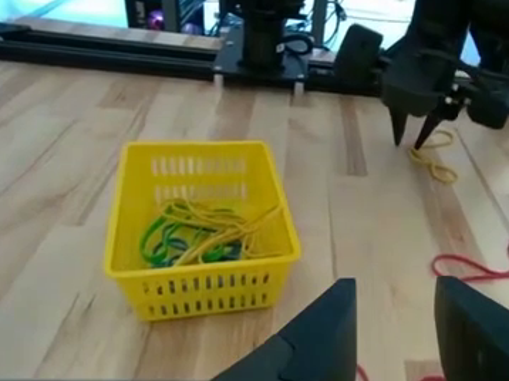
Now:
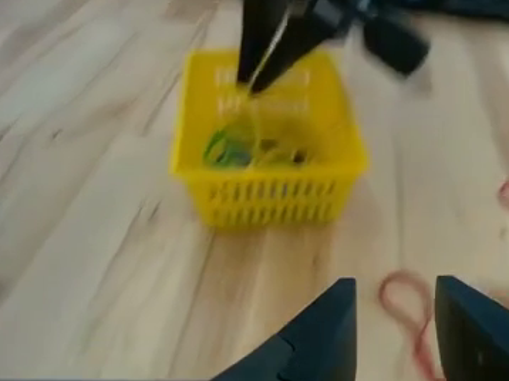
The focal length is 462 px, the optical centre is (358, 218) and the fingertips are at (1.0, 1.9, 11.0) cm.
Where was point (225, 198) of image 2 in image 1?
[161, 292]
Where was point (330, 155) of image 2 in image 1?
[267, 241]
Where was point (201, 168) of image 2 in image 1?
[135, 264]
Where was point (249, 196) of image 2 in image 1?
[185, 290]
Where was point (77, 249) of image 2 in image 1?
[3, 353]
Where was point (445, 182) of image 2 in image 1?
[380, 259]
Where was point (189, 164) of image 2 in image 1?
[123, 261]
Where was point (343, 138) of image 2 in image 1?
[278, 226]
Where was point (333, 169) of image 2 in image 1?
[267, 260]
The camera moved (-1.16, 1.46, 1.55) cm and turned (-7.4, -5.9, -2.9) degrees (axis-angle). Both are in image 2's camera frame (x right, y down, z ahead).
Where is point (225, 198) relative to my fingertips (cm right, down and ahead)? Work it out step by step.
In image 1: (161, 292)
Lens distortion: small
Corrected for the turn = (161, 292) rotated by (7.4, 5.9, 2.9) degrees = (215, 222)
Parallax in y = 222 - 198 = 24 px
Pixels from centre = 222 - 218 = 4 px
Depth = (focal length * move down - pixels from centre * move ahead) / parallax = (462 * 1.46 - 4 * 1.55) / 24 = (674.52 - 6.2) / 24 = 668.32 / 24 = 27.8 cm
Right of the camera = (x - centre x) * depth / focal length = (225 - 358) * 27.8 / 462 = -8.0 cm
Down from the camera = (y - centre y) * depth / focal length = (198 - 218) * 27.8 / 462 = -1.2 cm
Offset = (right, down, depth) - fingertips = (-8.0, -1.2, 27.8) - (1.0, 1.9, 11.0) = (-9.0, -3.1, 16.8) cm
Between the fingers? no
